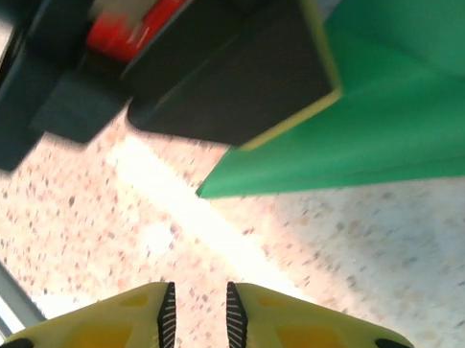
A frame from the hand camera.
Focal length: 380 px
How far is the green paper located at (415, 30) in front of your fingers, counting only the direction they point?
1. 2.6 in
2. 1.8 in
1
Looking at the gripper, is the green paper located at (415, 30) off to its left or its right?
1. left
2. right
2
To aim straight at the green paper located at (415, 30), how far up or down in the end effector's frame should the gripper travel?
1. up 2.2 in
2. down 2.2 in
1
